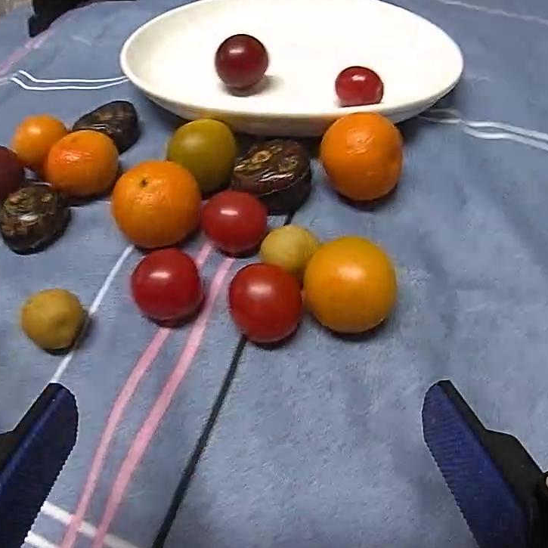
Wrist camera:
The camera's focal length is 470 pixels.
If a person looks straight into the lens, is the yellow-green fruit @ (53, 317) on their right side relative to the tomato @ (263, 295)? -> yes
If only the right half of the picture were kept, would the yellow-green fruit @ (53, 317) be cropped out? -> yes
